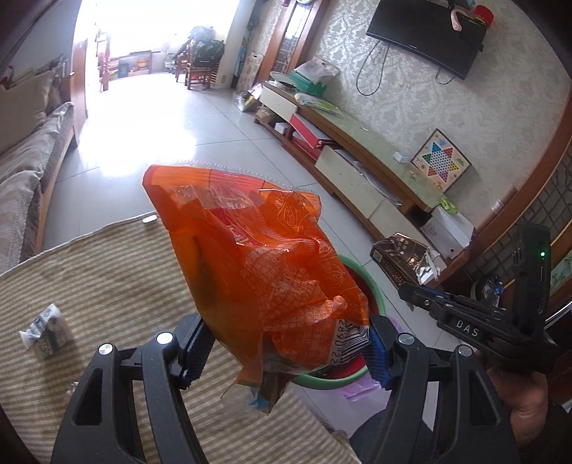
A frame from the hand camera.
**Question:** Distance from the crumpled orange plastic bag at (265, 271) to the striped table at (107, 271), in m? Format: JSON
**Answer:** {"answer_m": 0.309}

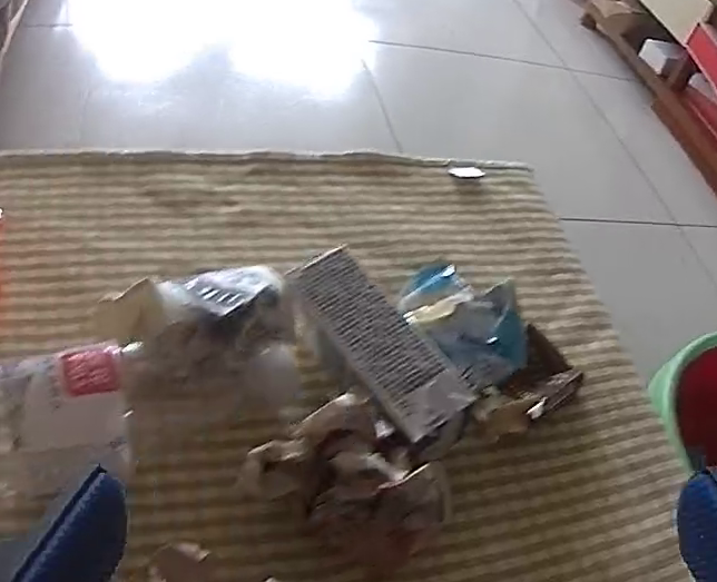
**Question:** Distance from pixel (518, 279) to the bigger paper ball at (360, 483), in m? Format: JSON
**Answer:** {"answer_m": 0.234}

